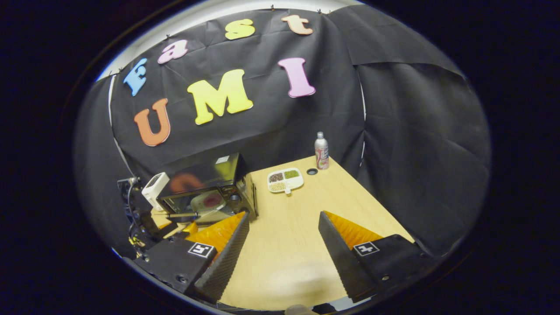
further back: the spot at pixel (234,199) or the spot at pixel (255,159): The spot at pixel (255,159)
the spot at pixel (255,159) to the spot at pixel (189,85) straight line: 0.68 m
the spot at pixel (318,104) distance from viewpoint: 0.76 m
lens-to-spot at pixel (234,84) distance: 0.64 m
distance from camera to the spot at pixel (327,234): 0.11 m
